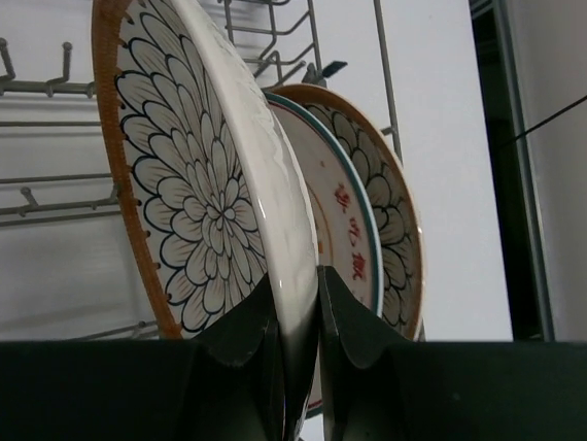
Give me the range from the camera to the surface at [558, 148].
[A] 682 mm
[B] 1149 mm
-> A
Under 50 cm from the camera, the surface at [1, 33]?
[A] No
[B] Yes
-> B
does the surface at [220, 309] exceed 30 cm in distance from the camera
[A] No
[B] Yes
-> A
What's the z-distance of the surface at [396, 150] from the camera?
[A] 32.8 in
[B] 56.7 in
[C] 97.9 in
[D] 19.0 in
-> D
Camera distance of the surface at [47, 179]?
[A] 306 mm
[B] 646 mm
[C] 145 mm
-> A
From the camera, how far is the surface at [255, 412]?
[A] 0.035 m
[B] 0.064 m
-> B
